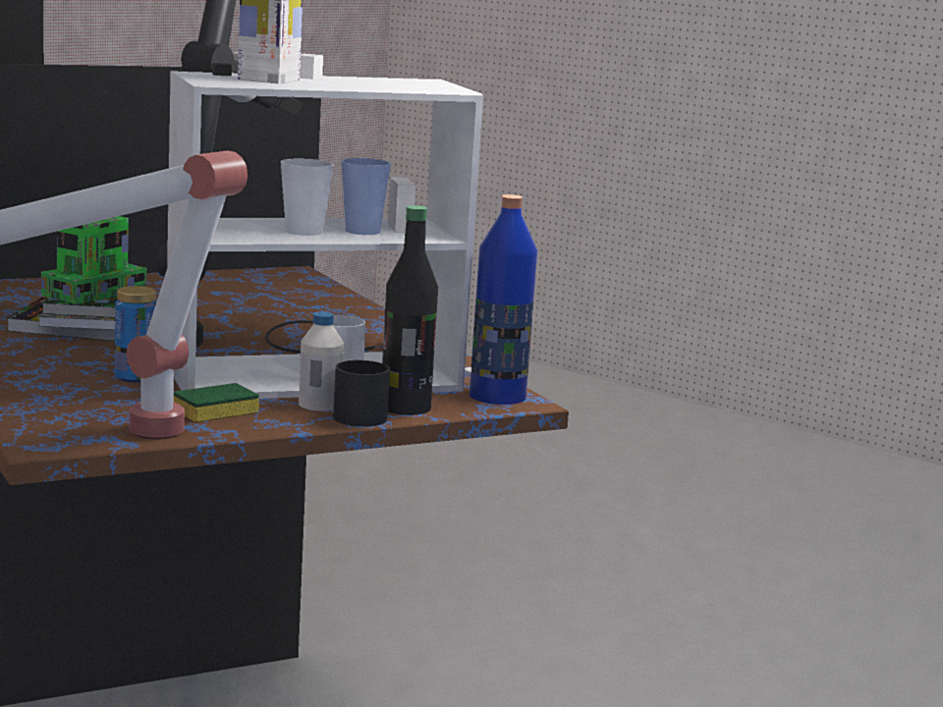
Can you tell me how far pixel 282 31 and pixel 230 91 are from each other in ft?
0.452

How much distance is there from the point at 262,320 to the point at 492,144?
3.268m

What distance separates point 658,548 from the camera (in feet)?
14.151

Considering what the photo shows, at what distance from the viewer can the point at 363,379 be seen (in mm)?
2281

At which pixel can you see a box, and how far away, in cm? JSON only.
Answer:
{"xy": [89, 286], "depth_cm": 265.4}

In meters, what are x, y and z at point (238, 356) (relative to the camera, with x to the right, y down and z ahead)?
(-0.371, 0.005, 2.574)

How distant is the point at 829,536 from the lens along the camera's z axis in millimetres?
4483

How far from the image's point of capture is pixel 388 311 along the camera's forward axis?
92.30 inches

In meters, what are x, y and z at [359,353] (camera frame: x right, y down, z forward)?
(-0.171, -0.001, 2.457)

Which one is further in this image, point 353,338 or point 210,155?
point 353,338

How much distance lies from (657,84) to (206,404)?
3.572 meters

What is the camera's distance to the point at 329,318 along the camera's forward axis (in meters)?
2.344

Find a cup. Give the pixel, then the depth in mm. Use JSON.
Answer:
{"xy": [364, 193], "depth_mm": 2430}

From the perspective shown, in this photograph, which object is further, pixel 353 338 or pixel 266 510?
pixel 266 510

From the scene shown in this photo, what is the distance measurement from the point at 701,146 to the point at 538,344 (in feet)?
3.323

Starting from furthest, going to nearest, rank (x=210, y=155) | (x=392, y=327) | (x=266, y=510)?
(x=266, y=510) → (x=392, y=327) → (x=210, y=155)

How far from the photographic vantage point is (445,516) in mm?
4443

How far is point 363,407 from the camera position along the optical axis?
7.520 ft

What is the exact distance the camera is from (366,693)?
11.160 feet
